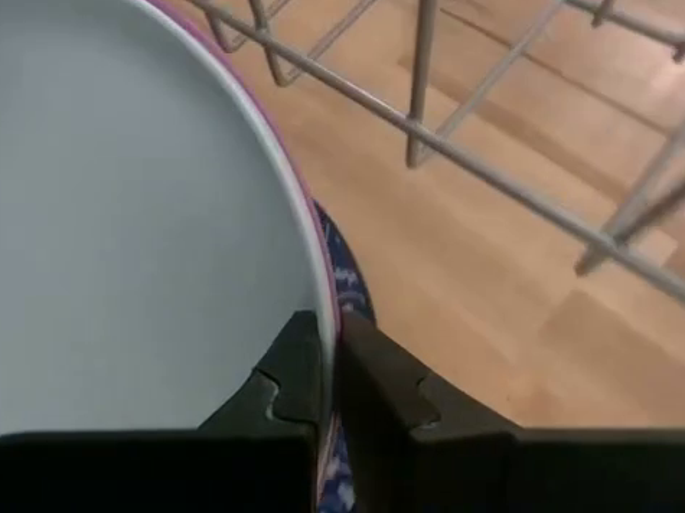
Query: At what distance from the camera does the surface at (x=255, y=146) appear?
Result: 10.8 cm
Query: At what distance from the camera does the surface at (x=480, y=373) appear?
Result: 19.4 cm
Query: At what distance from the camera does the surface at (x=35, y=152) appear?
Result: 12.7 cm
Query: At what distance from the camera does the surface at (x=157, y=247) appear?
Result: 12.4 cm
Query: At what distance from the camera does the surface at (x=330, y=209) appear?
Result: 22.3 cm
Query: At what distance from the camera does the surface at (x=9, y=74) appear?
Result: 12.2 cm
